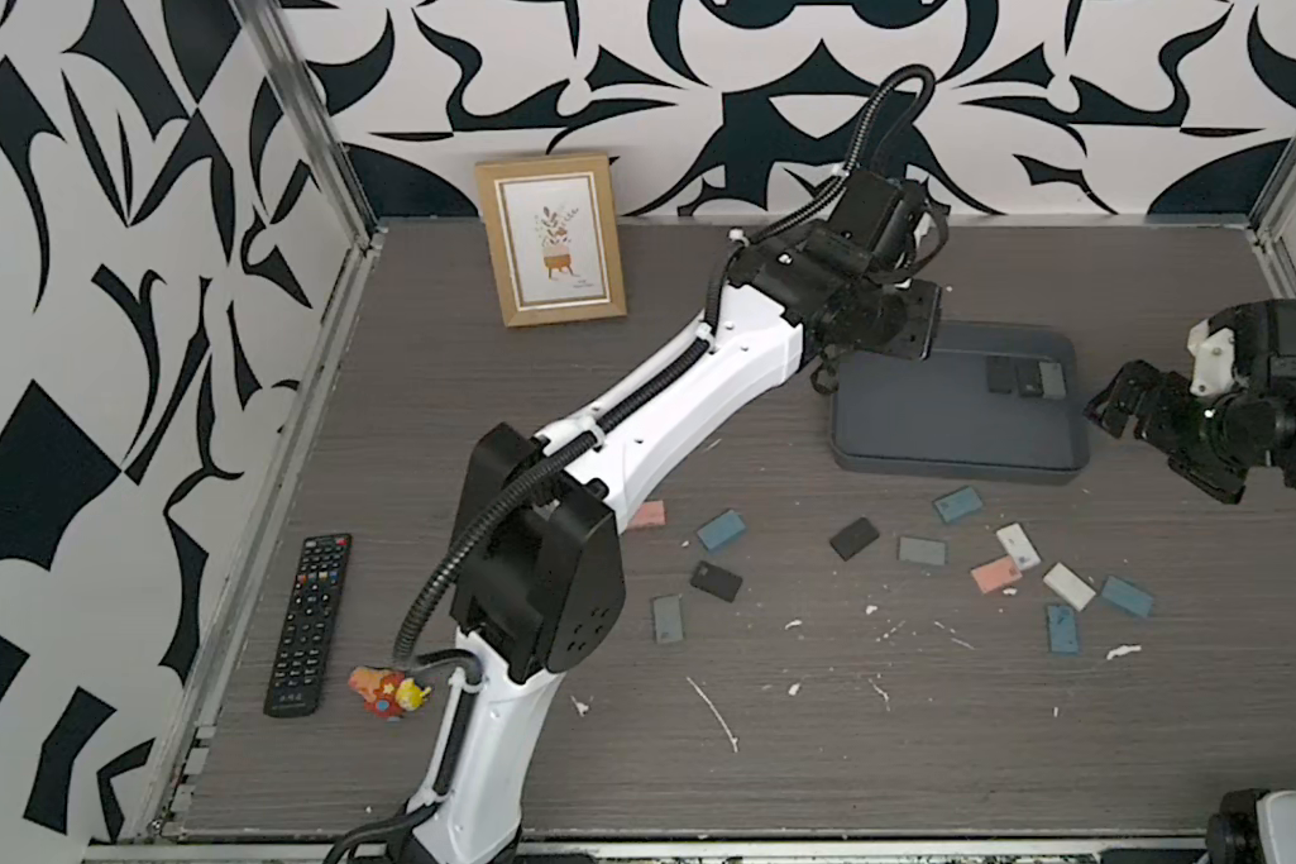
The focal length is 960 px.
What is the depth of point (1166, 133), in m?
1.17
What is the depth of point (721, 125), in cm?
115.8
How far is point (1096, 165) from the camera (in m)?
1.21
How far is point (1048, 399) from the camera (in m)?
1.06
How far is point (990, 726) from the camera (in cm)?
85.1
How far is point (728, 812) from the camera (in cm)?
80.3
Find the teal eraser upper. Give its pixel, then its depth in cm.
(953, 504), 97.6 cm
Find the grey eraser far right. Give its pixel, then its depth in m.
(1115, 591), 0.918 m
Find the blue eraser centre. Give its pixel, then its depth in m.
(1065, 629), 0.894 m
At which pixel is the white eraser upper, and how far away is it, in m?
(1017, 544), 0.949 m
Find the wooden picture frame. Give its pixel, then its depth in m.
(555, 242), 1.080 m
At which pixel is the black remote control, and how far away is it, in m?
(324, 563), 0.921 m
